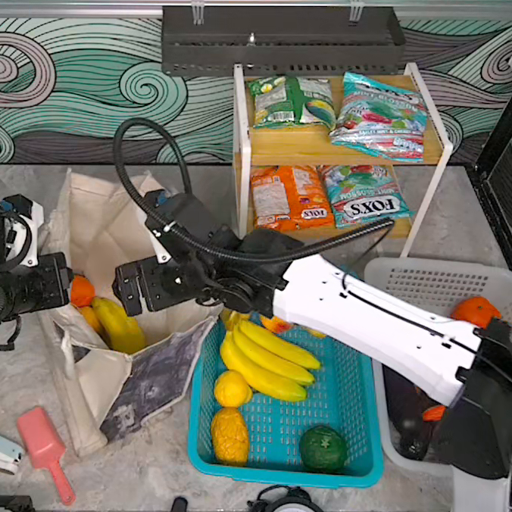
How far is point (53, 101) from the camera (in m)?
1.151
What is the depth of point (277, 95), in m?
0.815
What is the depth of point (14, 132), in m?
1.208
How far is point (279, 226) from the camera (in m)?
0.911
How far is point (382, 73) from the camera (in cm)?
92.2
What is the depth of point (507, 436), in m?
0.489
